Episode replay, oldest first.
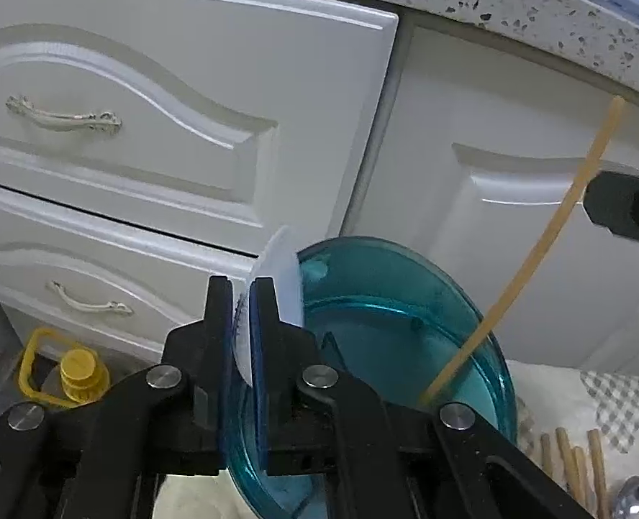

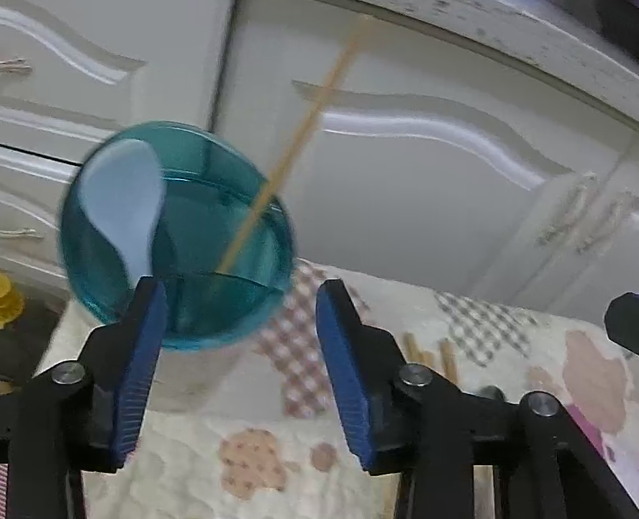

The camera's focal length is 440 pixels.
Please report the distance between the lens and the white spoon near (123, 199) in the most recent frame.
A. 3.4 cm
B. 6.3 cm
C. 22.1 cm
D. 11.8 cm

C. 22.1 cm

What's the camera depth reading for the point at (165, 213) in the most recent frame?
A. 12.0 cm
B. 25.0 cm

B. 25.0 cm

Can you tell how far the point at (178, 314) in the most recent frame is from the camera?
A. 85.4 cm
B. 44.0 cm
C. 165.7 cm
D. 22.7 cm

D. 22.7 cm

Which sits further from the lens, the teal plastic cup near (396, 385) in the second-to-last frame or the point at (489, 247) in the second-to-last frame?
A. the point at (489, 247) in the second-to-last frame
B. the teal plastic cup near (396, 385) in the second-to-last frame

A. the point at (489, 247) in the second-to-last frame

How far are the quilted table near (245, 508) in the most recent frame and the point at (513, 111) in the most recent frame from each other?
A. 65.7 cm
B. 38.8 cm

B. 38.8 cm

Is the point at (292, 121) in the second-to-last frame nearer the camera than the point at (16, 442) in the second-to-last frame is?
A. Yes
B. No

B. No

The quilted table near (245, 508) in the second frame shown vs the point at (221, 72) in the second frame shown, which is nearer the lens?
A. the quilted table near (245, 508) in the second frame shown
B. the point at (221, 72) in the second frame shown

A. the quilted table near (245, 508) in the second frame shown

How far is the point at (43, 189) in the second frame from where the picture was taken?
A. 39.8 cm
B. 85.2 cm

A. 39.8 cm

